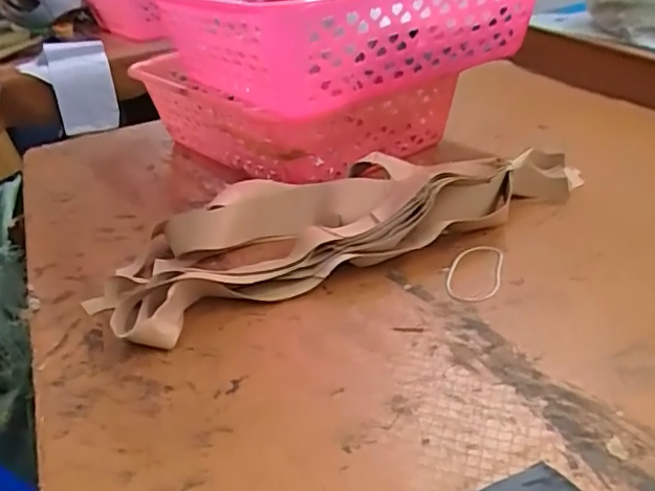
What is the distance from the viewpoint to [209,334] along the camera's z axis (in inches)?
20.50

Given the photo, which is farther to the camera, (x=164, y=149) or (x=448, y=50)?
(x=164, y=149)

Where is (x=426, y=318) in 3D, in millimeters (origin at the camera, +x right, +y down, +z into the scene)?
(83, 63, 518)

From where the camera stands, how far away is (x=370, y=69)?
0.623 meters

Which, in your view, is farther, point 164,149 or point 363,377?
point 164,149

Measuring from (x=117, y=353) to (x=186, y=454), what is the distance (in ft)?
0.453

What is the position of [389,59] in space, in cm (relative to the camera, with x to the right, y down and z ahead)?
(6.3, -19.0, 62.9)

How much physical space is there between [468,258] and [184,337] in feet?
0.906

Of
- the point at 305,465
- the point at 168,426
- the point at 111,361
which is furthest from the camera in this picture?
the point at 111,361

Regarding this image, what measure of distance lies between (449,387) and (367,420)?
0.218 feet

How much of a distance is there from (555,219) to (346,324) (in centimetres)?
25.9

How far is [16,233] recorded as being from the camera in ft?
2.554

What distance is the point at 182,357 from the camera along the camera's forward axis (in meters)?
0.502

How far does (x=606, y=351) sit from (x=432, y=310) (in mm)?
139

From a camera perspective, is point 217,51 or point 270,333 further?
point 217,51

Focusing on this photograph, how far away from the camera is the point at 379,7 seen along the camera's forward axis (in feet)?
1.836

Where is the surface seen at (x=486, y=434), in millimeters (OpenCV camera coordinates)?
(106, 127, 406)

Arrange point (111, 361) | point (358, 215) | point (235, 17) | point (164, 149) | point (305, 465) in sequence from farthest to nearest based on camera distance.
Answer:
point (164, 149) → point (358, 215) → point (235, 17) → point (111, 361) → point (305, 465)

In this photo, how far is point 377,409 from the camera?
0.435m

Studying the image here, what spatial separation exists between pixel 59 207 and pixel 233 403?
1.543 ft

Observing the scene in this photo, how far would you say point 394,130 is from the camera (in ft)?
2.477

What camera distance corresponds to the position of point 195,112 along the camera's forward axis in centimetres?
78.6

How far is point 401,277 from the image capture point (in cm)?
57.1
